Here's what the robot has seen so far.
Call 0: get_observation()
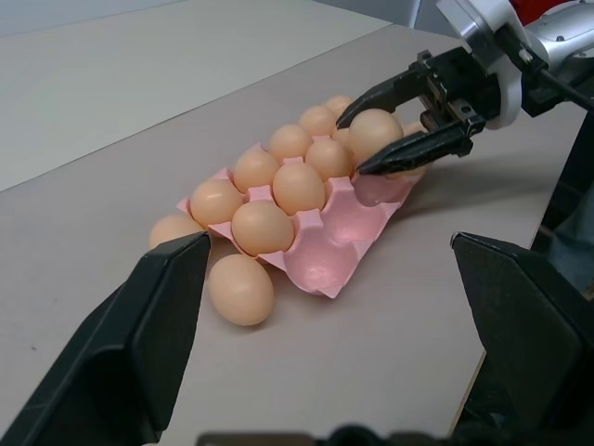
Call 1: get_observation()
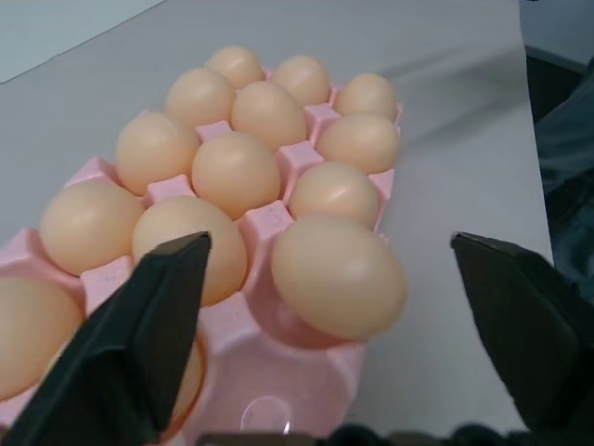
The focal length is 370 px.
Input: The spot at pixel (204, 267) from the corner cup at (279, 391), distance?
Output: 2.3 in
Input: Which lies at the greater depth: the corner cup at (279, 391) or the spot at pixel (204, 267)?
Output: the corner cup at (279, 391)
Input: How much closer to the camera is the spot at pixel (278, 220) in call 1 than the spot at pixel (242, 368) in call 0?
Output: 2.4 in
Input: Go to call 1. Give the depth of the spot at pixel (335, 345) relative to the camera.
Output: 4.8 in
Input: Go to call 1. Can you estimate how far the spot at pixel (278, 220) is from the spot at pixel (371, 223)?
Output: 1.5 in
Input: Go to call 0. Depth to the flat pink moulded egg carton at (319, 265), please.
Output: 10.3 in
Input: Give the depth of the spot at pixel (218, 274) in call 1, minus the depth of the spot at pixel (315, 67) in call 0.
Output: -16.1 in
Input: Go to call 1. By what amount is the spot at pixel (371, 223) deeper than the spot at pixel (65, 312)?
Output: 1.4 in
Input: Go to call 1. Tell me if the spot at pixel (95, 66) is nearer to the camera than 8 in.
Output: no
